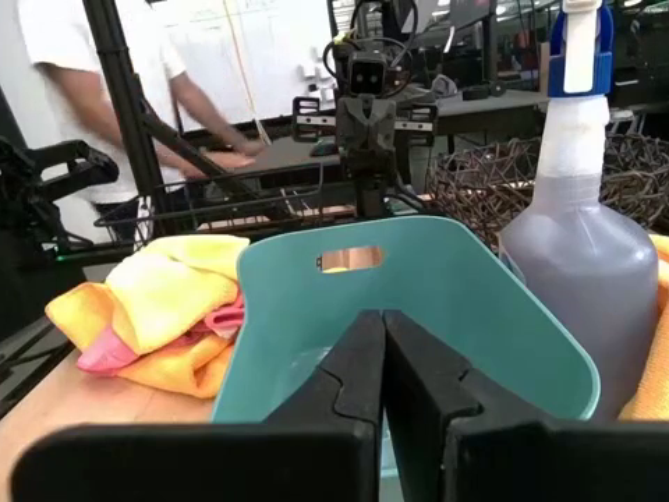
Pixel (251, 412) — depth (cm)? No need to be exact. Estimated at 31 cm.
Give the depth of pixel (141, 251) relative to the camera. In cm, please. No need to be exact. About 50 cm.
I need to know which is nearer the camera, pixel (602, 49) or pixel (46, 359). Pixel (602, 49) is closer.
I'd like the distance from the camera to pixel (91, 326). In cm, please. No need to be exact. 50 cm, roughly.
